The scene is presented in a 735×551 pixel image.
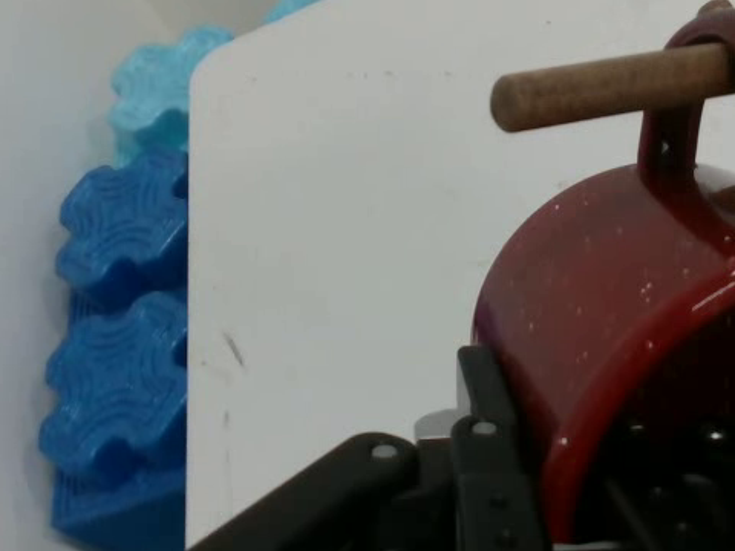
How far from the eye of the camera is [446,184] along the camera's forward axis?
557mm

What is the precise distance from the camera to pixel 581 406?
5.72 inches

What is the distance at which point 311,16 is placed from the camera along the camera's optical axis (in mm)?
698

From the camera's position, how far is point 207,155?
660mm

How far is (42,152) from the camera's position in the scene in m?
0.782

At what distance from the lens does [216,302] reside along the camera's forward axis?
22.81 inches

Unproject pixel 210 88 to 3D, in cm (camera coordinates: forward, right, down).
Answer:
(70.1, -11.8, -14.2)

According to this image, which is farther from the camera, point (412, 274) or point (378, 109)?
point (378, 109)

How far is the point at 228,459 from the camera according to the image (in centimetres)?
51.2

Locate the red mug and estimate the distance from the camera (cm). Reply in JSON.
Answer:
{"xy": [631, 322], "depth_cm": 14.8}

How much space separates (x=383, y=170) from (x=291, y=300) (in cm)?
10.3

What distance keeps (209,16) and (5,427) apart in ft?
2.167

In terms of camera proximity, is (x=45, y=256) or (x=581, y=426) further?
(x=45, y=256)

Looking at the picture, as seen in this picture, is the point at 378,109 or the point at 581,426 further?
the point at 378,109

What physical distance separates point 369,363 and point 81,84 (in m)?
0.514

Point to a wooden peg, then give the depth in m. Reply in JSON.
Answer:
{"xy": [601, 89], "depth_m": 0.157}

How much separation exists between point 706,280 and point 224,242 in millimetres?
486

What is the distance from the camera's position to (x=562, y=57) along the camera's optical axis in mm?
575

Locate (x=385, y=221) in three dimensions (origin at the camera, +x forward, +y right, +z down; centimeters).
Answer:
(56.1, 1.1, -3.3)
